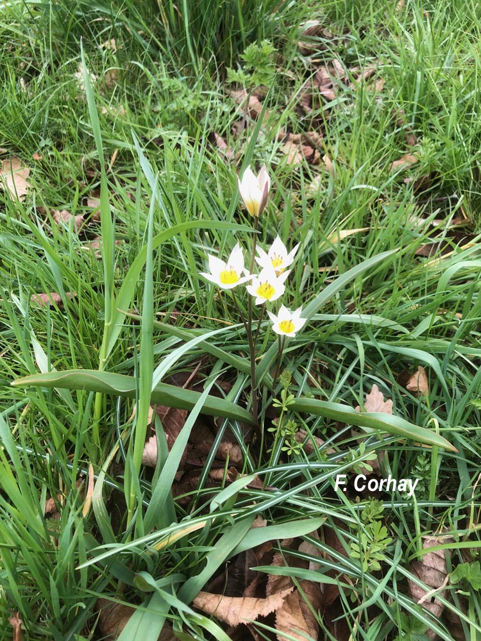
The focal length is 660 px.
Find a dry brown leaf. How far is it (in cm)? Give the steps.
Position in the image: (238, 606)
Endpoints: (197, 607), (282, 602)
Span in pixels = √((282 − 197)² + (607 − 602)²) = 85 px
Actual span ≈ 5.7 cm
Distance from the camera = focal length × actual span ÷ span in pixels = 660 × 5.7 ÷ 85 = 44.3 cm
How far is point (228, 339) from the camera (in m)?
0.571
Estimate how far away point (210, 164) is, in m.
0.684
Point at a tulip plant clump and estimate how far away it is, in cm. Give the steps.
Position in the image: (260, 280)
Endpoints: (249, 168), (256, 422)
Span in pixels = √((256 − 249)² + (422 − 168)²) = 254 px
Actual span ≈ 17.6 cm
Distance from the camera = focal length × actual span ÷ span in pixels = 660 × 17.6 ÷ 254 = 45.7 cm
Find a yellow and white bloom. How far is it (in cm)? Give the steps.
Position in the image: (254, 190)
Endpoints: (254, 215), (263, 165)
Span in pixels = √((263 − 254)² + (215 − 165)²) = 51 px
Actual span ≈ 3.4 cm
Distance from the camera = focal length × actual span ÷ span in pixels = 660 × 3.4 ÷ 51 = 44.0 cm
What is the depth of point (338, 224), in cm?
62.8
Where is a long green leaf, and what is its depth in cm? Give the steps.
Position in the image: (131, 388)
Endpoints: (13, 381), (250, 415)
Span in pixels = √((250 − 13)² + (415 − 381)²) = 239 px
Actual span ≈ 15.9 cm
Distance from the camera = focal length × actual span ÷ span in pixels = 660 × 15.9 ÷ 239 = 43.9 cm
